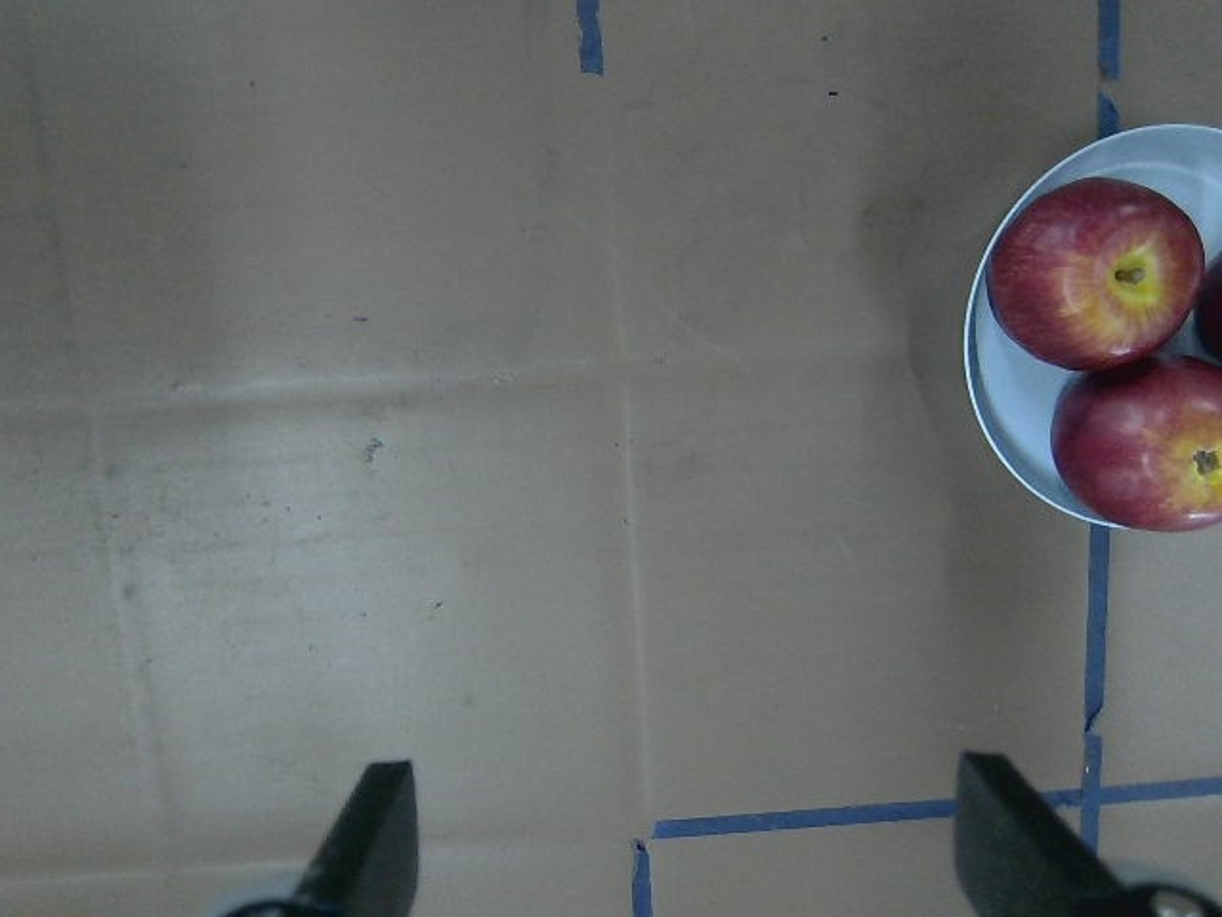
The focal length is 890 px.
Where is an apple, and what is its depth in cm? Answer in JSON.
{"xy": [1093, 276], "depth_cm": 34.8}
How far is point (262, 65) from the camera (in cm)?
39.3
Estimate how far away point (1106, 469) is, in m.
0.379
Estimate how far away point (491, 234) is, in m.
0.408
